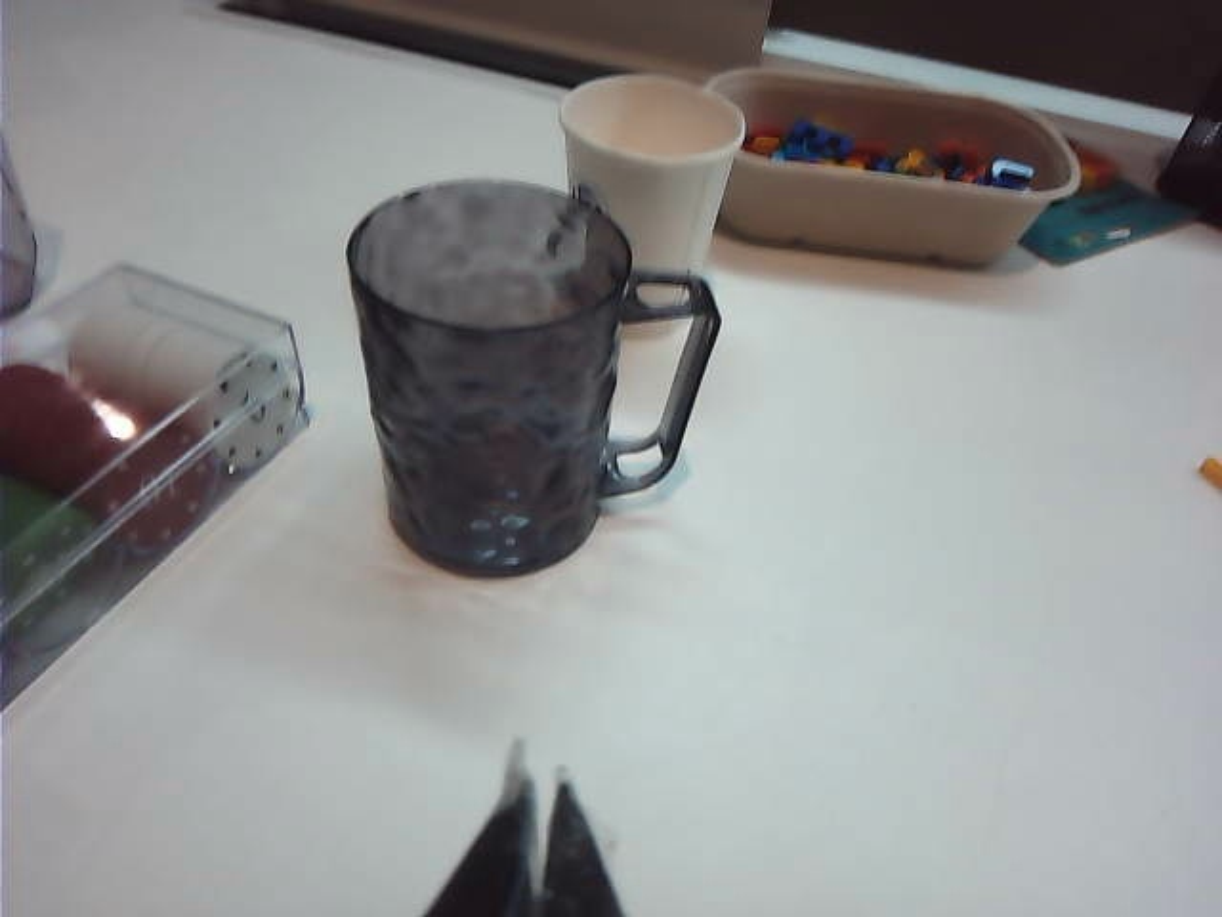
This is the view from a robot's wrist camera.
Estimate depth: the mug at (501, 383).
222 mm
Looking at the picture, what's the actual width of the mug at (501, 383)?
102 mm
